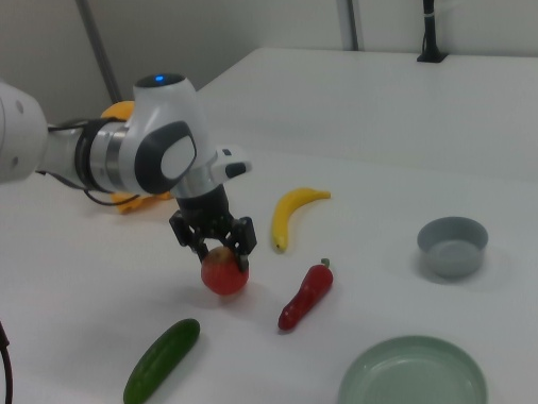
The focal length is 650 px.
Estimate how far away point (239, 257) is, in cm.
105.8
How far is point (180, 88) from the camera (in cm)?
88.4
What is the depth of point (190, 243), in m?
1.083
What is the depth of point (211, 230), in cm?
102.3
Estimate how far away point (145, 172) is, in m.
0.830
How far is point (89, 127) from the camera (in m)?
0.873
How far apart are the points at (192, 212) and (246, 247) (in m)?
0.104
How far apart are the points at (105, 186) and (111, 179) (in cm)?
2.5
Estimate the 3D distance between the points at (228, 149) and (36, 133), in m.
0.372
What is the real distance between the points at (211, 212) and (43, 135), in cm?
35.6
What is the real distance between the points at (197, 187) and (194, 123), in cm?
10.0
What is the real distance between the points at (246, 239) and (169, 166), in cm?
21.4
